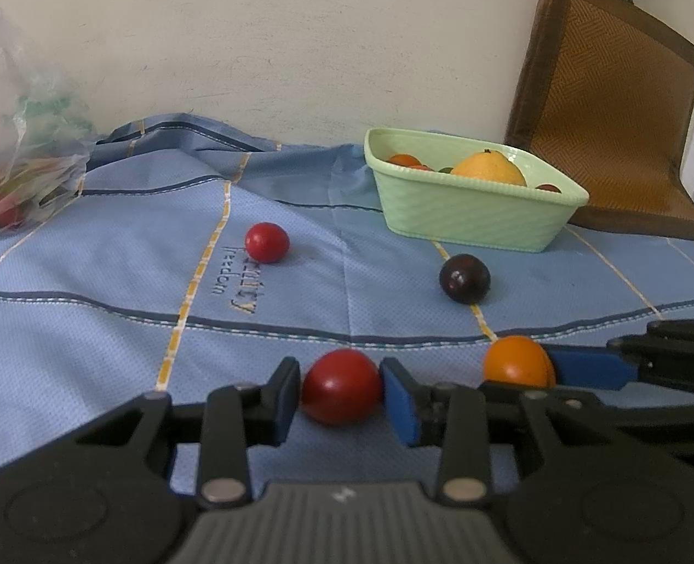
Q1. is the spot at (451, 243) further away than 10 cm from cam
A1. yes

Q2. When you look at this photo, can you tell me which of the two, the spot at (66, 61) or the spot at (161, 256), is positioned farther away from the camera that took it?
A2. the spot at (66, 61)

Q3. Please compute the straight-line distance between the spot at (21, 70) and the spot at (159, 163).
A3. around 16.6 cm

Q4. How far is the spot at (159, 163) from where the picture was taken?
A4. around 33.7 cm

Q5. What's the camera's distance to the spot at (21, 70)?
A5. around 22.5 cm

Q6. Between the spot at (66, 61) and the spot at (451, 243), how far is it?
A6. around 41.7 cm

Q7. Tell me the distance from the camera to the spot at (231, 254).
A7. around 24.9 cm

